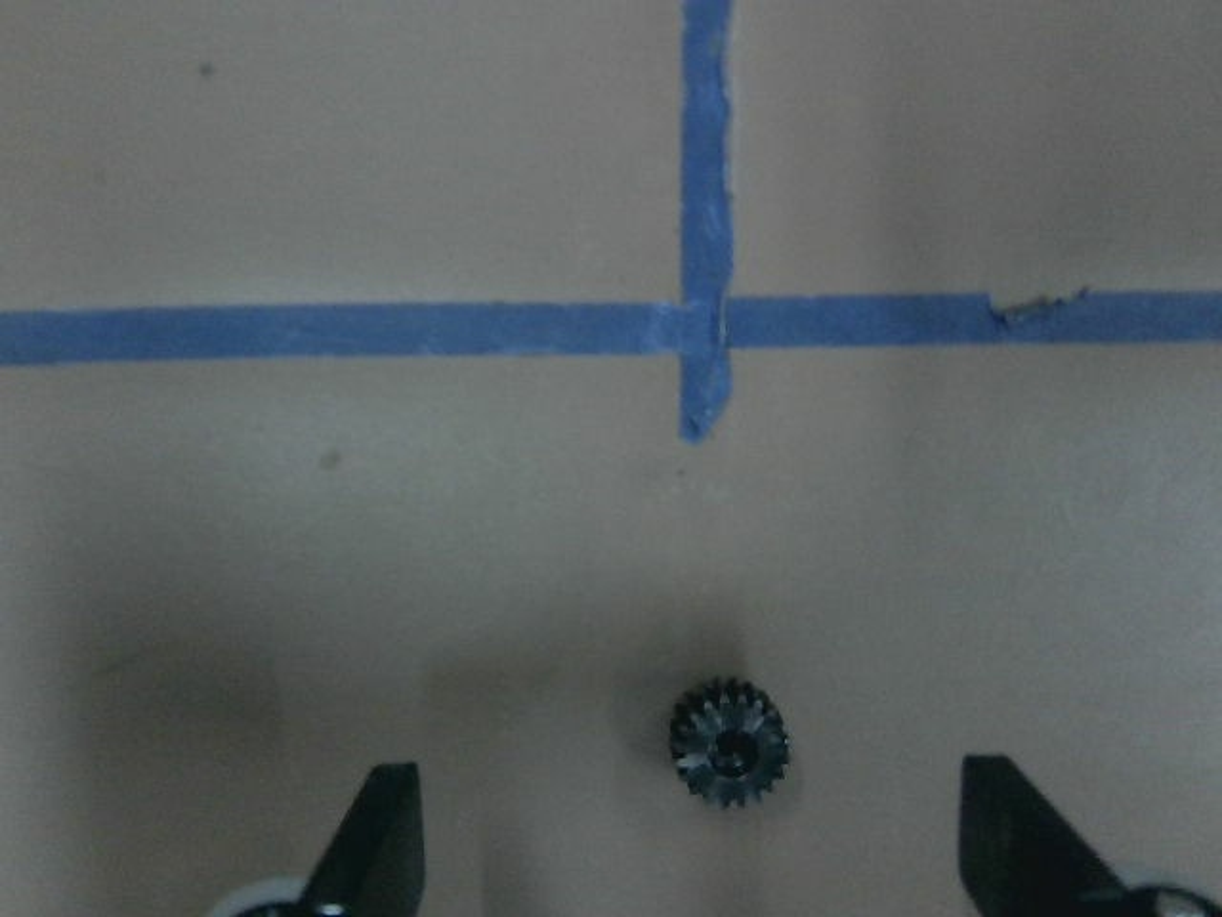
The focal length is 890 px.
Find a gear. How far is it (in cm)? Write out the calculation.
Pixel: (728, 730)
Opposite edges: (706, 683), (749, 797)
Span in pixels = √((749 − 706)² + (797 − 683)²) = 122 px
Real span ≈ 2.2 cm
Distance from the camera = focal length × real span / span in pixels = 890 × 2.2 / 122 = 16.0 cm
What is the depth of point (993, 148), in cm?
16.8
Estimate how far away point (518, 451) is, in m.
0.169
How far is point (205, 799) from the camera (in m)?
0.171
